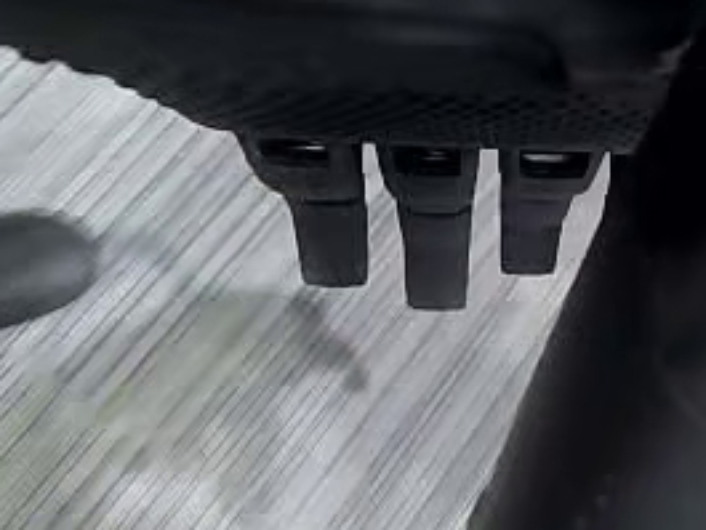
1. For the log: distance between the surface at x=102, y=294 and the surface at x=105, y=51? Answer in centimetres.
57.8 cm.
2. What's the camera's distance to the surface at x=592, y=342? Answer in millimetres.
63 mm.
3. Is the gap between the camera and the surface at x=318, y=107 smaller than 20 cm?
Yep.
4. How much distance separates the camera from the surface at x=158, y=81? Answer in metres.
0.083 m.
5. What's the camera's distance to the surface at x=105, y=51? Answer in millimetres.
77 mm.
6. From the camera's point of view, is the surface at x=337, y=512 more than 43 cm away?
Yep.
